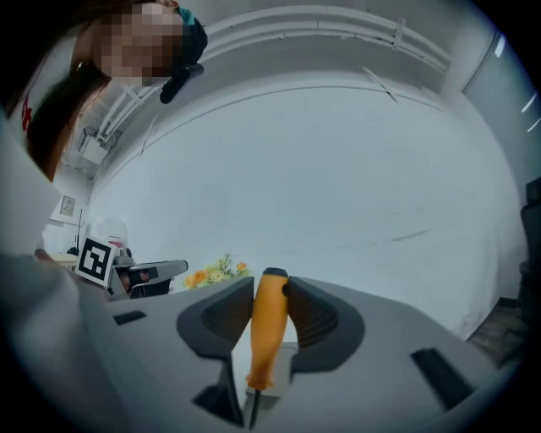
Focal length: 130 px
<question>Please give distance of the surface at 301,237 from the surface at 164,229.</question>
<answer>0.747 m</answer>
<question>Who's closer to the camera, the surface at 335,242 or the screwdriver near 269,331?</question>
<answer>the screwdriver near 269,331</answer>
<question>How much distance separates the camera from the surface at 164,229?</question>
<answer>0.610 m</answer>
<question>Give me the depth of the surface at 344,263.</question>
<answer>0.421 m</answer>
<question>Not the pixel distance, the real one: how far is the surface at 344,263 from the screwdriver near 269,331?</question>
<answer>0.439 m</answer>
